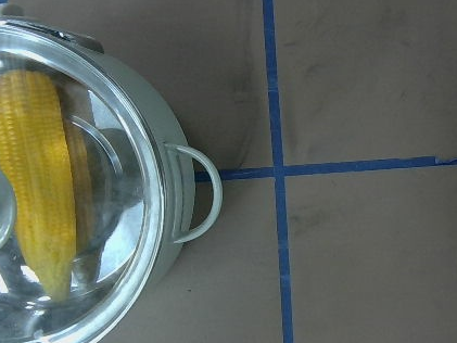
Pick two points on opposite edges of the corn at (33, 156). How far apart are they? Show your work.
Actual span ≈ 17.3 cm
Edge pixels: (15, 71), (64, 299)
Apparent span = √((64 - 15)² + (299 - 71)²) = 233 px
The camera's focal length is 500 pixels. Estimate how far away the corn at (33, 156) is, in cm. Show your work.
Depth = focal length × actual span / apparent span = 500 × 17.3 / 233 = 37.1 cm
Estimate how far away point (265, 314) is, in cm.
49.1
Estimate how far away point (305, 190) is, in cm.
48.5
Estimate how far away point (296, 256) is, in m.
0.489
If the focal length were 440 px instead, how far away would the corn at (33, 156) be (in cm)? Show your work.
Depth = focal length × actual span / apparent span = 440 × 17.3 / 233 = 32.7 cm
